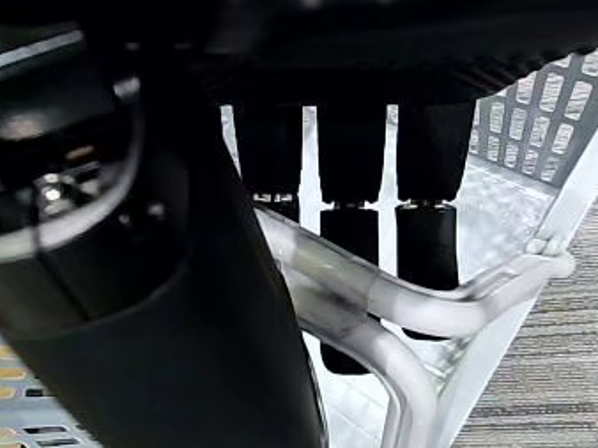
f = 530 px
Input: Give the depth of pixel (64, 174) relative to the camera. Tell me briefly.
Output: Relative to the camera, pixel (64, 174) sits at a depth of 5.4 centimeters.
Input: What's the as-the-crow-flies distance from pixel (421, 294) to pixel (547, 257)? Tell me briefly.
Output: Measured in 3D, the distance from pixel (421, 294) to pixel (547, 257) is 7.8 centimeters.
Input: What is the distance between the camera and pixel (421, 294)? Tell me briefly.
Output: Looking through the camera, pixel (421, 294) is about 10.0 centimeters away.
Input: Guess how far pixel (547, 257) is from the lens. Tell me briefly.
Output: Relative to the camera, pixel (547, 257) sits at a depth of 15.8 centimeters.
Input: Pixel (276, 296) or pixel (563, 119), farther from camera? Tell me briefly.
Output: Between pixel (276, 296) and pixel (563, 119), the greater distance from the camera belongs to pixel (563, 119).
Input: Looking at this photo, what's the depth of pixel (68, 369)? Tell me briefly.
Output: From the lens, pixel (68, 369) is about 6.1 centimeters away.
